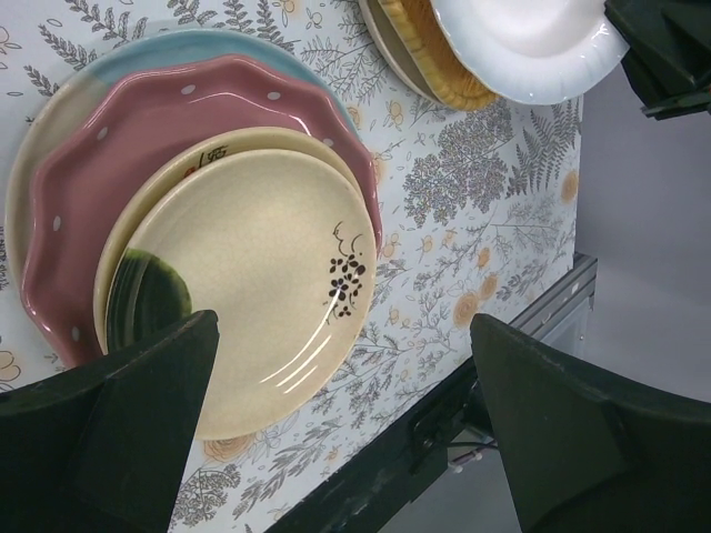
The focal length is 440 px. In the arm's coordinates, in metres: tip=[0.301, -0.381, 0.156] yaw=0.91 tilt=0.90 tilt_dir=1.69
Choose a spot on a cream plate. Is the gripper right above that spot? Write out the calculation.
Cream plate: pixel (230, 143)
Going straight down, the gripper lands at: (225, 268)
Gap right in the picture ≈ -0.003 m
Gap up in the picture ≈ 0.059 m
Picture right, in the arm's axes = (cos(yaw), sin(yaw)) = (cos(0.91), sin(0.91)) = (0.614, 0.790)
Picture up, in the arm's axes = (-sin(yaw), cos(yaw)) = (-0.790, 0.614)
Move = gap right × picture right + gap up × picture up = -0.003 × (0.614, 0.790) + 0.059 × (-0.790, 0.614) = (-0.048, 0.034) m
Target = tip + move = (0.301, -0.381) + (-0.048, 0.034) = (0.253, -0.347) m
Length of the move = √((-0.048)² + 0.034²) = 0.059 m
Lined up (within 0.02 m)? 0.059 ≥ 0.02, so no
